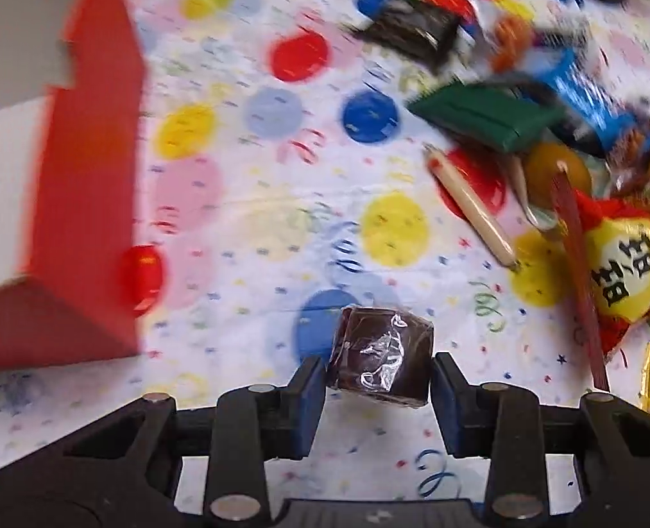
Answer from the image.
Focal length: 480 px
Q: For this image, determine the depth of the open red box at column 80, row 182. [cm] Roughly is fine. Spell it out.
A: Nineteen centimetres
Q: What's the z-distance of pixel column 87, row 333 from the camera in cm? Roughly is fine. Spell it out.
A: Nineteen centimetres
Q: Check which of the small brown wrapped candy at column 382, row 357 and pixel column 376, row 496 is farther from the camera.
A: Pixel column 376, row 496
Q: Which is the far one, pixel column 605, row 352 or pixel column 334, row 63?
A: Pixel column 334, row 63
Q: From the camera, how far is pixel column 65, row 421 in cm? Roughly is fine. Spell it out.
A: Twenty-one centimetres
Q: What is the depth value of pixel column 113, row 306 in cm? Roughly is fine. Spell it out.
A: Twenty centimetres
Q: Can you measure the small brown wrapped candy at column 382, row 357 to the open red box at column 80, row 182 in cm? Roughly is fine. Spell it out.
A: Fourteen centimetres
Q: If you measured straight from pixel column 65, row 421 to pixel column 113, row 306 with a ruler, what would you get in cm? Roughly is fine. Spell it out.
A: Seven centimetres
